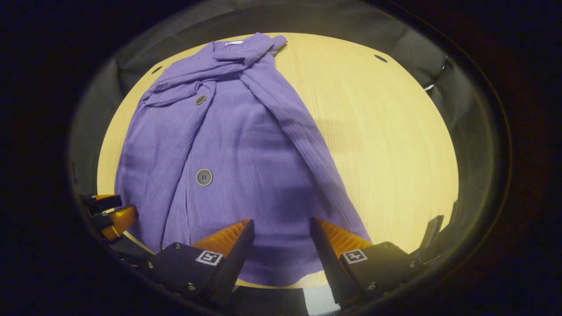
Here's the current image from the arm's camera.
From where this photo was taken, how far away is the spot at pixel (272, 85)?
Answer: 169mm
How far back from the lens is the spot at pixel (246, 125)?
Answer: 164mm
How far is the spot at pixel (275, 249) from where the picture was taken?
Answer: 124mm
Give the depth of the spot at pixel (302, 182) relative to the camera.
Answer: 146mm
Quick one: depth of the spot at pixel (320, 168)?
Answer: 134mm
need distance the spot at pixel (293, 108) to the spot at pixel (357, 180)
Answer: 124mm
